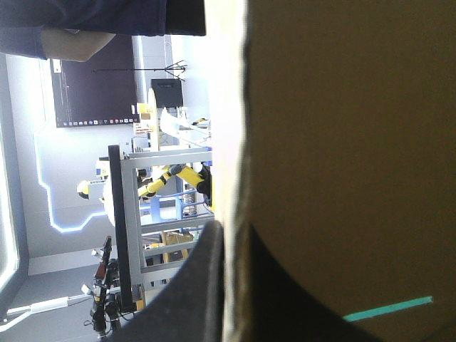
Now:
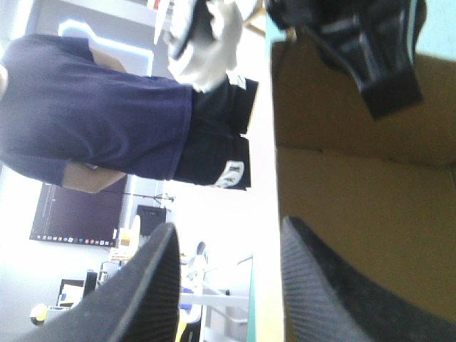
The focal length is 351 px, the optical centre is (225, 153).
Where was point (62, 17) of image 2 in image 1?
out of view
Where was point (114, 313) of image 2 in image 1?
on the gripper
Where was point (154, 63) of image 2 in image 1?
out of view
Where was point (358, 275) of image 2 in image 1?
on the gripper
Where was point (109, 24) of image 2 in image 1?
out of view
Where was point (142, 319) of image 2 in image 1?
on the gripper
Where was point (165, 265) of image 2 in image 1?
on the gripper
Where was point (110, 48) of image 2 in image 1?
out of view
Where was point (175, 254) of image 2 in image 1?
on the gripper
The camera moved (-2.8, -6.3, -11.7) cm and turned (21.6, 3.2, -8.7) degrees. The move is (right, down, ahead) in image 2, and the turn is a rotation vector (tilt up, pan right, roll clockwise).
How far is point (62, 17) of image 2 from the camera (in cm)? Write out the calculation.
Same point in image 1: out of view, so can't triangulate
Estimated depth ≈ 426.6 cm
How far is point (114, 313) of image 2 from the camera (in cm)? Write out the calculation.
Same point in image 1: it moves with the camera, so can't triangulate
Estimated depth ≈ 6.8 cm
